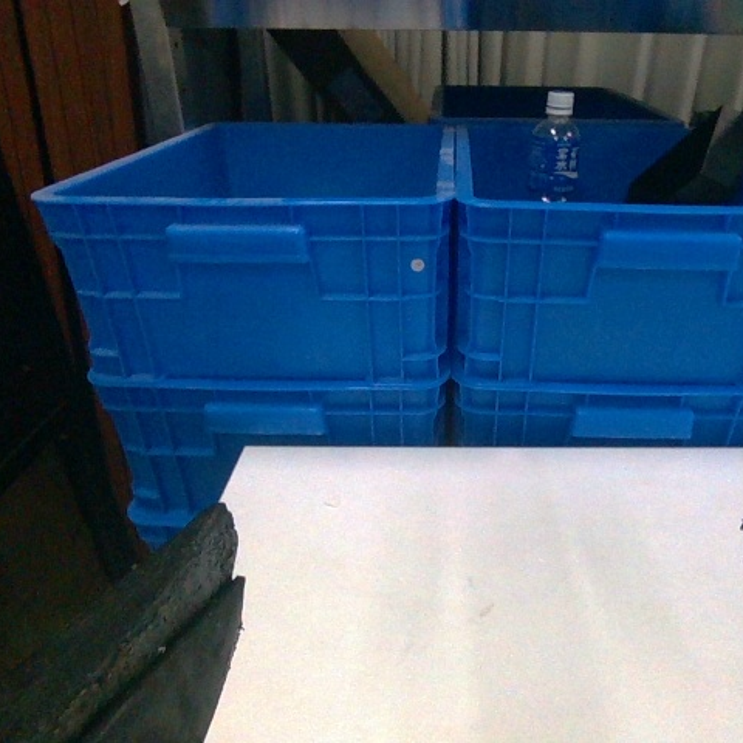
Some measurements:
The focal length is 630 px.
Q: Lateral offset, tool tip to the crate near column 236, row 251?
A: Left by 160 mm
Q: Is the gripper going to be short of the crate near column 236, row 251 even after moving 890 mm in the direction it points?
A: No
